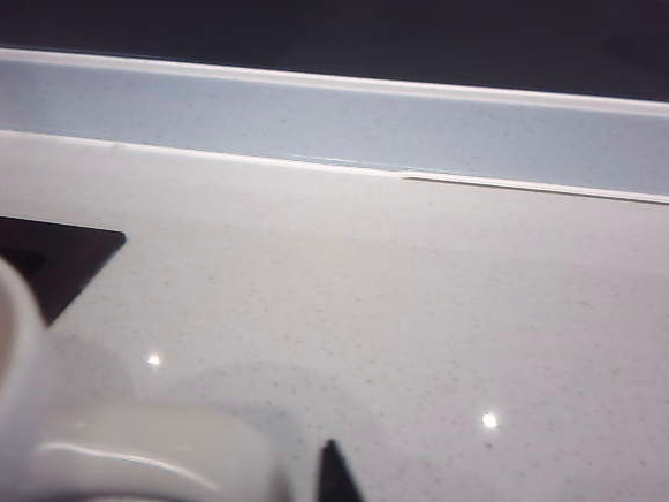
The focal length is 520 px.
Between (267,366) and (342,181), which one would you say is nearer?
(267,366)

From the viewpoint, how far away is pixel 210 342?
0.207 metres

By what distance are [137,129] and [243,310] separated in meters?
0.181

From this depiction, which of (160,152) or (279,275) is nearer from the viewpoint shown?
(279,275)

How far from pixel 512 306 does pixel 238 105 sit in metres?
0.201

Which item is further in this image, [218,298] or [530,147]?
[530,147]

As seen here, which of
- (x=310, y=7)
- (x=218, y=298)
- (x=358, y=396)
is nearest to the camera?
(x=358, y=396)

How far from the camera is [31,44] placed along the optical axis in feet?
1.112

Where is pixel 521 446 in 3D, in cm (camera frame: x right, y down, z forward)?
(6.2, 6.5, 17.4)

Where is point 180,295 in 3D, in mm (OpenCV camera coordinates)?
(-68, 20, 230)

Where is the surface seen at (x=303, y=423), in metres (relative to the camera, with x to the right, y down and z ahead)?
(-0.011, 0.059, 0.178)

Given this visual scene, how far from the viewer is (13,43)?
1.117 ft

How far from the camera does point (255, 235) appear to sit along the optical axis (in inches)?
10.73

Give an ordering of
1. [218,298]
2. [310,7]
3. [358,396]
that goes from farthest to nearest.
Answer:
[310,7]
[218,298]
[358,396]

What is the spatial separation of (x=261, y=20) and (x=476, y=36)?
0.412 ft

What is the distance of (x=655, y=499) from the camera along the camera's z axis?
6.31 inches

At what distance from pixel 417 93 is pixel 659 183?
0.511 feet

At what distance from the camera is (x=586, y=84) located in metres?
0.312

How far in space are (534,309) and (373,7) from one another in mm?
191

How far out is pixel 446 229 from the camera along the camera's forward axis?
28.6cm

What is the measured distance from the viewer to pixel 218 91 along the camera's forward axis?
0.321 m

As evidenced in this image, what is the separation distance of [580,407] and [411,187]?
0.172 metres

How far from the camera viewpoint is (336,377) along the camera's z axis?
7.71 inches
